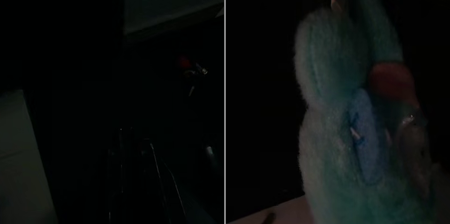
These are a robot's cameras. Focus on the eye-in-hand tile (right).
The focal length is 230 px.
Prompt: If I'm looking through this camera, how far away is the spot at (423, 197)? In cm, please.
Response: 10cm

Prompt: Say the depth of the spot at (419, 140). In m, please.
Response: 0.10m

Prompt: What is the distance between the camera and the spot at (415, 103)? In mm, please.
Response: 103mm

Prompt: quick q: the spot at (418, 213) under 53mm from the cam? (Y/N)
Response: N

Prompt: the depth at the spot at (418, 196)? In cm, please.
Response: 10cm

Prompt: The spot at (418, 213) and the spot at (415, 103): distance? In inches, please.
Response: 2in

